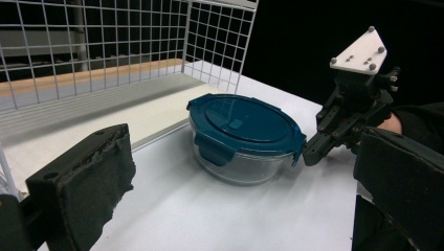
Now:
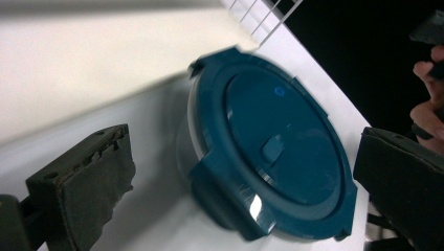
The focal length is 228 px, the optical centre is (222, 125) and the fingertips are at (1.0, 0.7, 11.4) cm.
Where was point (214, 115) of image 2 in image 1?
[201, 119]
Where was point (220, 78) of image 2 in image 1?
[202, 107]
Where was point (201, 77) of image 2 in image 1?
[191, 108]
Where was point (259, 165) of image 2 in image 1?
[229, 131]
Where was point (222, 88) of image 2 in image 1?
[203, 110]
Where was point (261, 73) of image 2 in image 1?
[224, 100]
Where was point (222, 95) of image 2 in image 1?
[204, 112]
